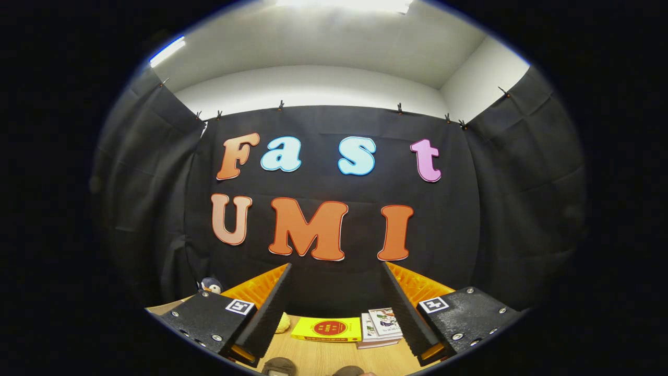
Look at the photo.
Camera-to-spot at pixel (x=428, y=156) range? About 88.6 cm.
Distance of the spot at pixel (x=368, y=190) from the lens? About 81.6 cm.
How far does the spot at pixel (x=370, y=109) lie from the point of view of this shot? About 101.8 cm.
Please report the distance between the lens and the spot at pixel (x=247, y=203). About 82.3 cm.
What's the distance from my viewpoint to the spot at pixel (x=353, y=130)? About 94.0 cm.
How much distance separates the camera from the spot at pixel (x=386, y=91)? About 163.3 cm.
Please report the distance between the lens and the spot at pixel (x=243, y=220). About 80.3 cm.
